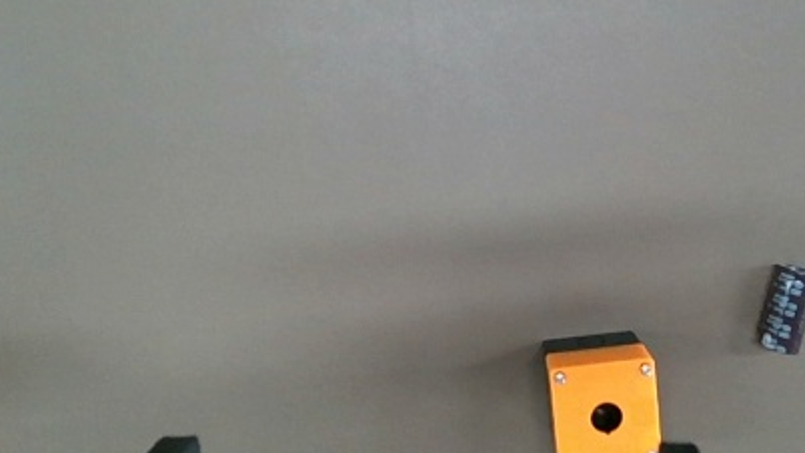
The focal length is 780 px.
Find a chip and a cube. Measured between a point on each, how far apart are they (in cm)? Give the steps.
Chip: at (787, 307), depth: about 55.7 cm
Cube: at (603, 405), depth: about 54.9 cm
Offset across the image: about 15.0 cm
Depth offset = 55.7 - 54.9 = 0.8 cm
Distance = sqrt(offset across the image^2 + depth offset^2) = sqrt(15.0^2 + 0.8^2) = 15.0 cm
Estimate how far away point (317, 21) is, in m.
0.554
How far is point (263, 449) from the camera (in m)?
0.591
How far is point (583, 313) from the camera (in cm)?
58.1
